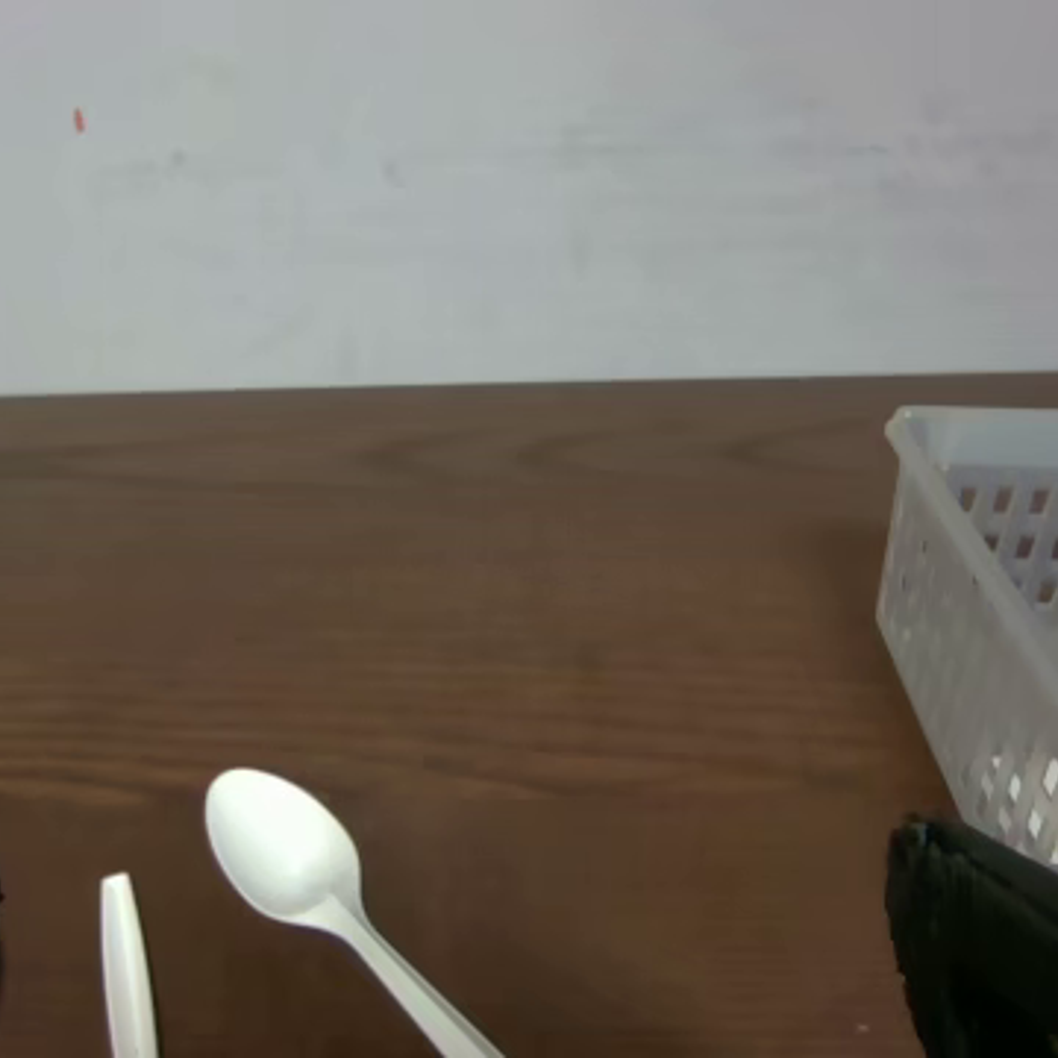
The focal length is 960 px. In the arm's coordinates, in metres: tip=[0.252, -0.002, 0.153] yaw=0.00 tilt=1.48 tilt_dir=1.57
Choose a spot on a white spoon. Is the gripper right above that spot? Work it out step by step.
White spoon: at (277, 836)
Spot straight below the gripper: below the picture
Error right in the picture ≈ -0.049 m
Error up in the picture ≈ 0.143 m
Picture right, in the arm's axes = (cos(yaw), sin(yaw)) = (cos(0.00), sin(0.00)) = (1.000, 0.000)
Picture up, in the arm's axes = (-sin(yaw), cos(yaw)) = (0.000, 1.000)
Move = error right × picture right + error up × picture up = -0.049 × (1.000, 0.000) + 0.143 × (0.000, 1.000) = (-0.049, 0.143) m
New position = tip + move = (0.252, -0.002) + (-0.049, 0.143) = (0.203, 0.141) m
Distance to move = √((-0.049)² + 0.143²) = 0.151 m
Lined up (within 0.02 m)? 0.151 ≥ 0.02, so no
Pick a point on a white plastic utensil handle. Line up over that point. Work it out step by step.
White plastic utensil handle: at (124, 956)
Spot straight below the gripper: below the picture
Error right in the picture ≈ -0.088 m
Error up in the picture ≈ 0.105 m
Picture right, in the arm's axes = (cos(yaw), sin(yaw)) = (cos(0.00), sin(0.00)) = (1.000, 0.000)
Picture up, in the arm's axes = (-sin(yaw), cos(yaw)) = (0.000, 1.000)
Move = error right × picture right + error up × picture up = -0.088 × (1.000, 0.000) + 0.105 × (0.000, 1.000) = (-0.088, 0.105) m
New position = tip + move = (0.252, -0.002) + (-0.088, 0.105) = (0.164, 0.103) m
Distance to move = √((-0.088)² + 0.105²) = 0.137 m
Already lined up (within 0.02 m)? 0.137 ≥ 0.02, so no
